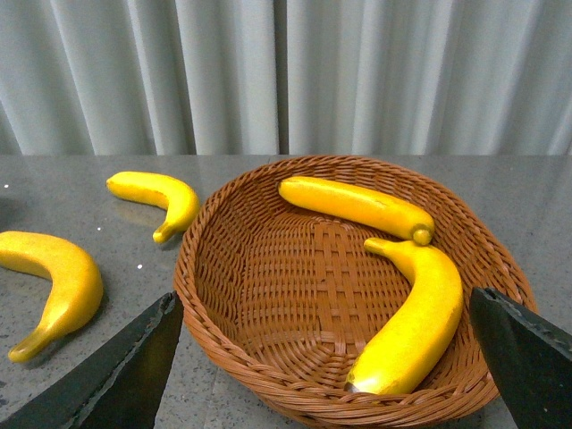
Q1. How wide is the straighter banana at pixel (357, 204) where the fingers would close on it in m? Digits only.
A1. 0.038

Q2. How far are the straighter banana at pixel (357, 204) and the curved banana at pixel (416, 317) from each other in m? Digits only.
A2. 0.166

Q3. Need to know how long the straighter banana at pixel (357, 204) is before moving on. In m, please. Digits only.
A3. 0.175

